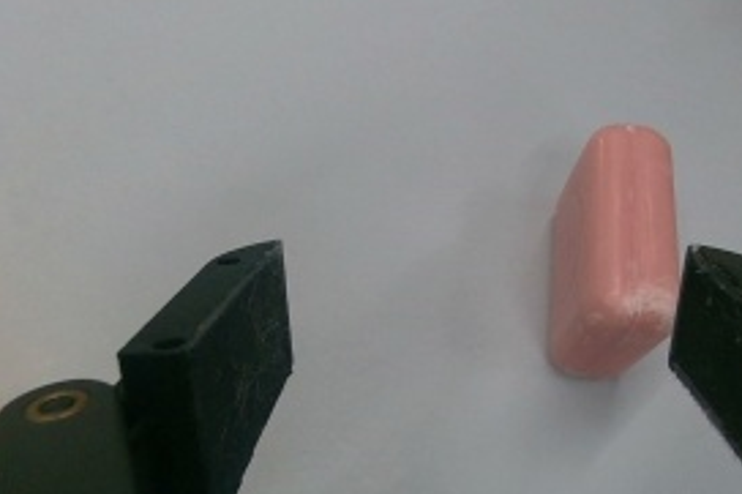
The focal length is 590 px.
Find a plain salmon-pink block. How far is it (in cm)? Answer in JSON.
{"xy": [612, 249], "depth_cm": 17.9}
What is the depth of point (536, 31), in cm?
29.4
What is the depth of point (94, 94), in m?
0.25
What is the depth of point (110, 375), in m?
0.20
